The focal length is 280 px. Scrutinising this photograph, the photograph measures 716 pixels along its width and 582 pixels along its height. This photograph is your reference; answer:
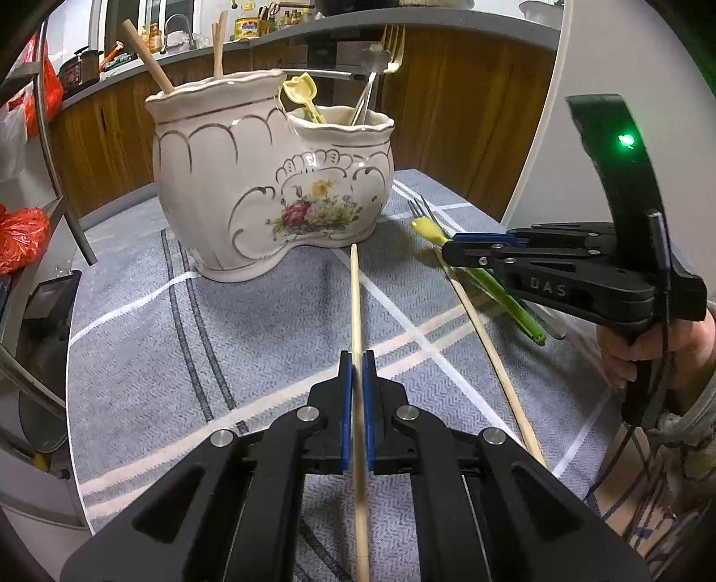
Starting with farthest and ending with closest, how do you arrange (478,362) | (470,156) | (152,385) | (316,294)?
(470,156), (316,294), (478,362), (152,385)

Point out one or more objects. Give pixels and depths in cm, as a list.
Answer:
- wooden chopstick (355, 295): 16.7 cm
- cream flowered ceramic holder (251, 197): 13.3 cm

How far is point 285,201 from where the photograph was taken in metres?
0.155

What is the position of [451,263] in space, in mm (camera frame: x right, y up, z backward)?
(70, 22, -189)

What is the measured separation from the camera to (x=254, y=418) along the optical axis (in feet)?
0.400

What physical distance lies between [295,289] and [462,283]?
0.408 ft

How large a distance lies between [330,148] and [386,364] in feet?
0.438

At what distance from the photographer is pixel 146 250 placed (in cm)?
19.3

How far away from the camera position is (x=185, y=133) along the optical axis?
98 millimetres

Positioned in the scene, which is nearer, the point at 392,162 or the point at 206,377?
the point at 206,377

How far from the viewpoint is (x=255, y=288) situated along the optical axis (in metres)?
0.180

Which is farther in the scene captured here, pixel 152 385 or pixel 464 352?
pixel 464 352

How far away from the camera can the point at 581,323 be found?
185 millimetres

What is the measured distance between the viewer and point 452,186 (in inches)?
19.61

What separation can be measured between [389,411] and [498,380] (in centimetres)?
10.2

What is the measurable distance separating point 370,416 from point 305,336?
0.085m

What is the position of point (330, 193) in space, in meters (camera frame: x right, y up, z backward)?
(-0.016, 0.064, -0.169)

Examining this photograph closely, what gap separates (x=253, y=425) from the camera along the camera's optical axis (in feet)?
0.392
